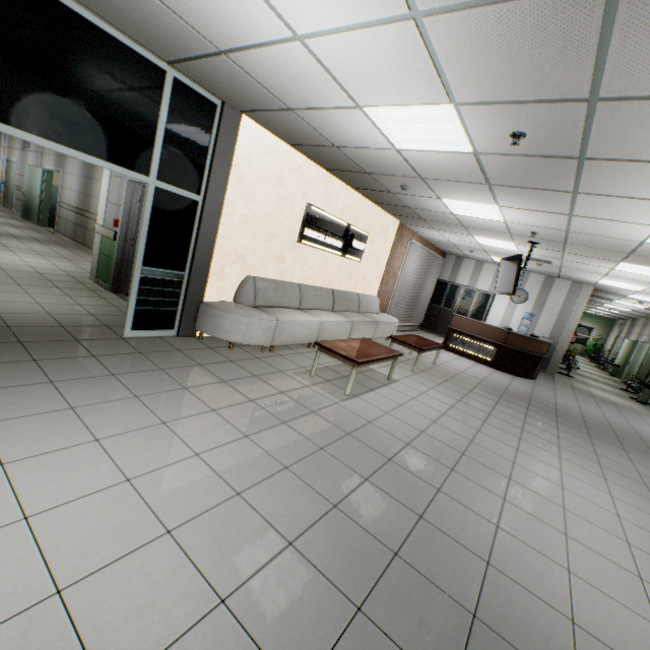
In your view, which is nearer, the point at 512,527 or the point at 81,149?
the point at 512,527

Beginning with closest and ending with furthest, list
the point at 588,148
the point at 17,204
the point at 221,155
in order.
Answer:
the point at 588,148 < the point at 221,155 < the point at 17,204

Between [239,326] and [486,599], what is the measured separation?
13.2 feet

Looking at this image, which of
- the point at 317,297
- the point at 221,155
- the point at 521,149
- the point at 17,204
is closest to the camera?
the point at 521,149

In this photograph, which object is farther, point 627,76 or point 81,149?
point 81,149

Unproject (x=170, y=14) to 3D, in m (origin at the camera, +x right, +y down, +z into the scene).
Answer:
(-1.31, -2.62, 2.74)

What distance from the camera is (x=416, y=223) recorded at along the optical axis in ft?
29.0

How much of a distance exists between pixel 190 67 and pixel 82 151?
4.85 feet

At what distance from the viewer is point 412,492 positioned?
9.22 ft

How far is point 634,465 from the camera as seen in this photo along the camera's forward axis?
16.3 feet

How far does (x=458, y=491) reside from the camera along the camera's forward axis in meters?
3.02

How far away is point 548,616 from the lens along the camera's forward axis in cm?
199

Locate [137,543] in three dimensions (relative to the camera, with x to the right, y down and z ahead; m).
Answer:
(-0.99, 1.16, 1.72)

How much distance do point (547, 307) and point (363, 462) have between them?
1156cm

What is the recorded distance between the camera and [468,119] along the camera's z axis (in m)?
3.03

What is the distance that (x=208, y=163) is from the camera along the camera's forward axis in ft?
14.5

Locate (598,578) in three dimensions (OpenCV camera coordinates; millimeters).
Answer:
(2040, 1888, 2422)

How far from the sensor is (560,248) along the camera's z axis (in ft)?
22.9

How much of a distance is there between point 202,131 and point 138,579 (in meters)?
4.68

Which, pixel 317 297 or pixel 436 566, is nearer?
pixel 436 566

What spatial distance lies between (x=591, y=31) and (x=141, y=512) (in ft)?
12.3

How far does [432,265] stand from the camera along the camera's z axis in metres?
12.2

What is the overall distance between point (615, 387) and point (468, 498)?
14623 mm
